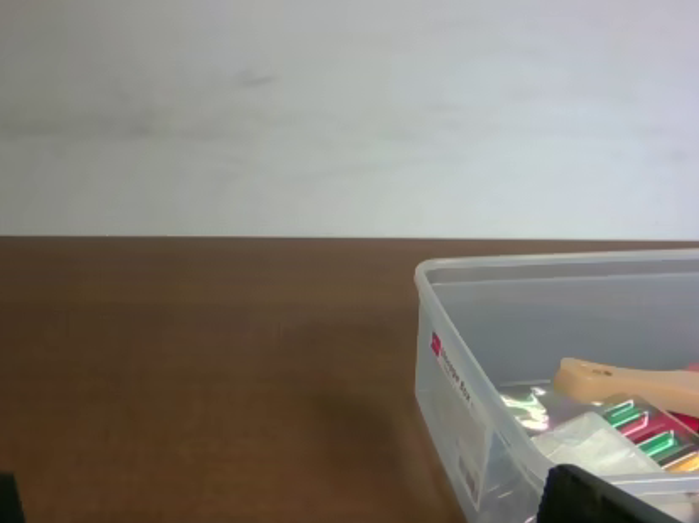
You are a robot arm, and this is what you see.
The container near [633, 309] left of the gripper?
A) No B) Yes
A) No
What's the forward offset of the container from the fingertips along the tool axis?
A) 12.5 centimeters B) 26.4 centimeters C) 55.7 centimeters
B) 26.4 centimeters
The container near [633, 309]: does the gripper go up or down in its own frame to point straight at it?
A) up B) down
B) down
